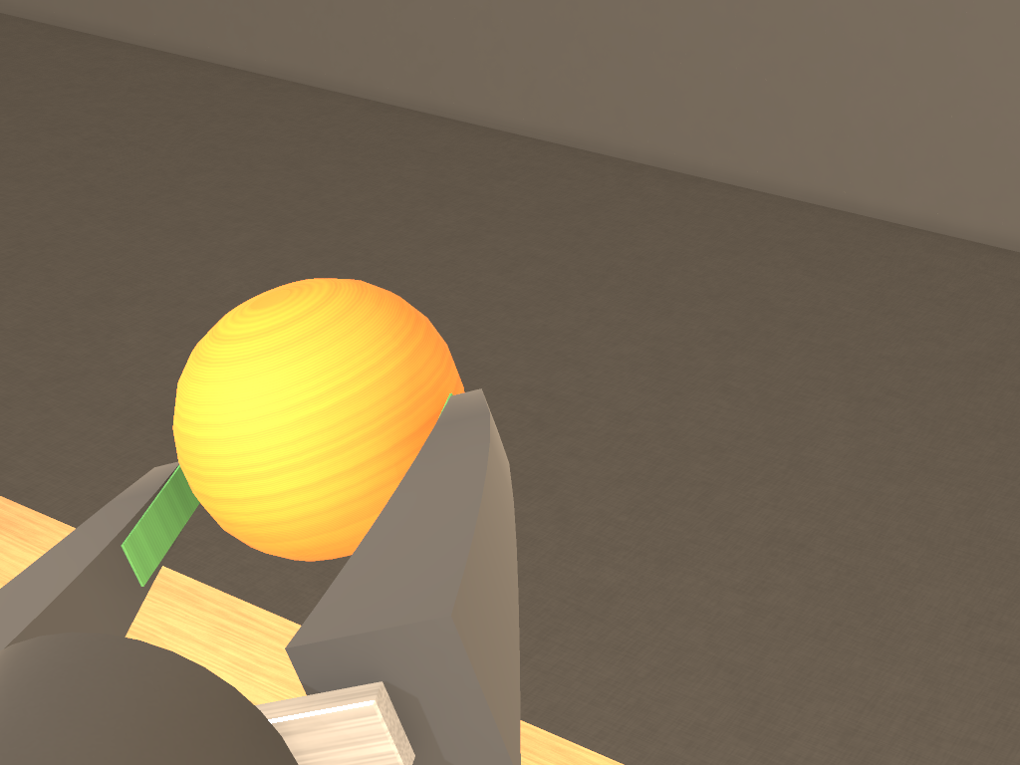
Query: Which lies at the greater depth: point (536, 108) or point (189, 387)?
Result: point (536, 108)
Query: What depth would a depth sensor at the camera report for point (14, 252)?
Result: 3.50 m
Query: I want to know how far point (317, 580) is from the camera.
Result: 2.38 m
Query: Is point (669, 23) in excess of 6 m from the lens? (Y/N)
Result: N
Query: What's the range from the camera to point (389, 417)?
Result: 0.36 m
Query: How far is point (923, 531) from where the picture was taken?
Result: 2.54 m
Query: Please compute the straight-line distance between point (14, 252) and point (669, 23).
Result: 1.63 m
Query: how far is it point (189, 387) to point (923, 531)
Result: 2.30 m
